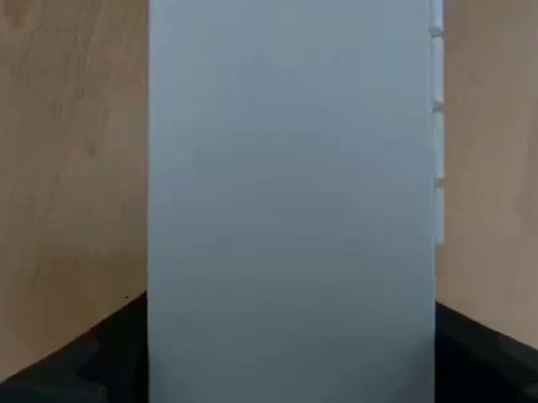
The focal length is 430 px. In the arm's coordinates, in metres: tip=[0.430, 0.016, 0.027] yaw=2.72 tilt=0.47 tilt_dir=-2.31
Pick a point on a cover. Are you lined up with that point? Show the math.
Cover: pixel (288, 207)
Going straight down, the gripper lands at: (280, 293)
Error right in the picture ≈ -0.008 m
Error up in the picture ≈ 0.018 m
Picture right, in the arm's axes = (cos(yaw), sin(yaw)) = (cos(2.72), sin(2.72)) = (-0.912, 0.409)
Picture up, in the arm's axes = (-sin(yaw), cos(yaw)) = (-0.409, -0.912)
Move = error right × picture right + error up × picture up = -0.008 × (-0.912, 0.409) + 0.018 × (-0.409, -0.912) = (0.000, -0.020) m
Target = tip + move = (0.430, 0.016) + (0.000, -0.020) = (0.430, -0.004) m
Distance to move = √(0.000² + (-0.020)²) = 0.02000 m
Lined up (within 0.02 m)? 0.02000 ≥ 0.02, so no
